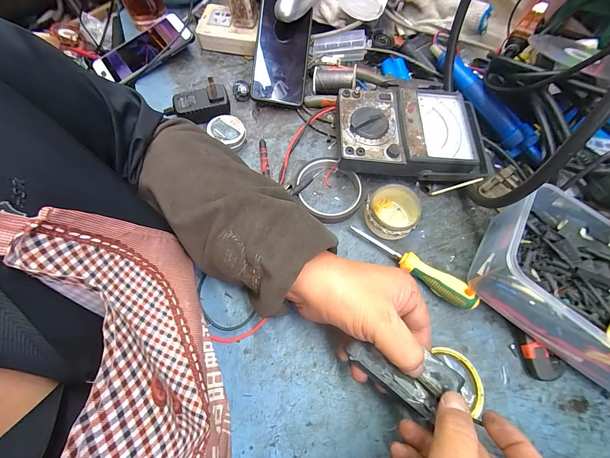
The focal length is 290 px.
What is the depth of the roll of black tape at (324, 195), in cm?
36.2
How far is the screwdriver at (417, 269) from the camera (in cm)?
32.5
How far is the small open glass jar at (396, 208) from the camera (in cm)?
34.3
